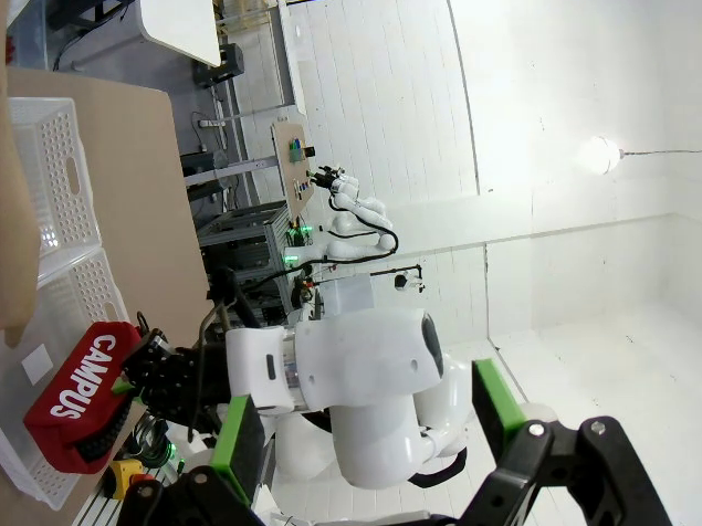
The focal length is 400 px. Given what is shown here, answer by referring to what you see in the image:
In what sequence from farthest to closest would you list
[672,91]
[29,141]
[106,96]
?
[672,91], [106,96], [29,141]

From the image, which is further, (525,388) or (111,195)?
(525,388)

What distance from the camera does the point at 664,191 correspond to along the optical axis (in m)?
3.720

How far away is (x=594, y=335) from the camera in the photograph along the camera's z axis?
399.5 centimetres

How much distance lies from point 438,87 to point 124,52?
2967 mm

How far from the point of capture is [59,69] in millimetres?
1303

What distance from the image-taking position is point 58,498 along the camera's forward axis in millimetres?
293

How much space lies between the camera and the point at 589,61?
3.406 meters

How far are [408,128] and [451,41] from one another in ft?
3.441

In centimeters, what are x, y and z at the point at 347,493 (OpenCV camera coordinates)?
(-2.8, 183.0, 283.4)

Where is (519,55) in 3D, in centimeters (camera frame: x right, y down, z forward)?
(173.6, -215.6, 353.0)

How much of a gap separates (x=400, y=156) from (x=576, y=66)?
87.37 inches

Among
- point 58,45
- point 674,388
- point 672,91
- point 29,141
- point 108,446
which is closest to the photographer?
point 108,446

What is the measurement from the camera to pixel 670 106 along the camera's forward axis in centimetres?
336.4

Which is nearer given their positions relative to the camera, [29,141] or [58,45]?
[29,141]

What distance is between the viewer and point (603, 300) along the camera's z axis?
4.252m

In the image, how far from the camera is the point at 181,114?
9.178ft

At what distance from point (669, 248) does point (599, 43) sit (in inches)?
103.43

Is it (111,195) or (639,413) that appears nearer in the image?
(111,195)

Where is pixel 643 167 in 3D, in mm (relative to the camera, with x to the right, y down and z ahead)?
(3383, -1124, 3679)

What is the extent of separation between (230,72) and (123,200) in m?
2.999

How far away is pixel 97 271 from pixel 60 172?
0.494 feet

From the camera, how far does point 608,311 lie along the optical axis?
4.293 meters
